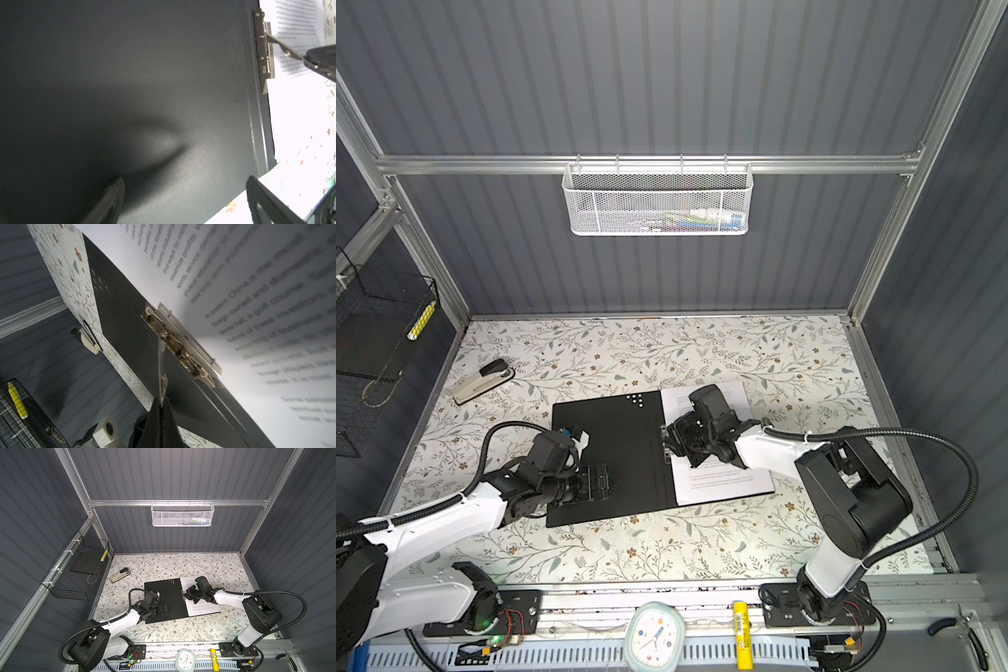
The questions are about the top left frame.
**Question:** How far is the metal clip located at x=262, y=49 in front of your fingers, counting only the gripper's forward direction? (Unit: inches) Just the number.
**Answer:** 4.7

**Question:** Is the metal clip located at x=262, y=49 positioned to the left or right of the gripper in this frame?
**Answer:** right

